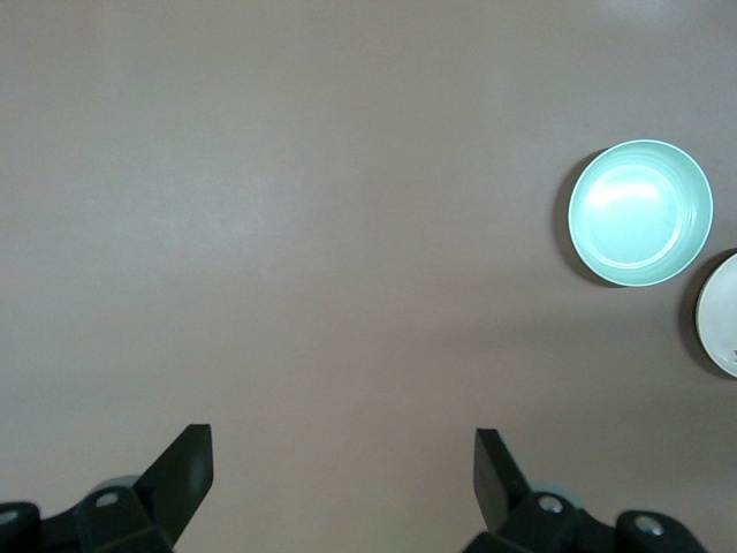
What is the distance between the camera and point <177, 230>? about 63 cm
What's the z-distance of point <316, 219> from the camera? about 63 cm
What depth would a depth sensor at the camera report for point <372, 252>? about 63 cm
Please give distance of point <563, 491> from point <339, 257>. about 49 cm
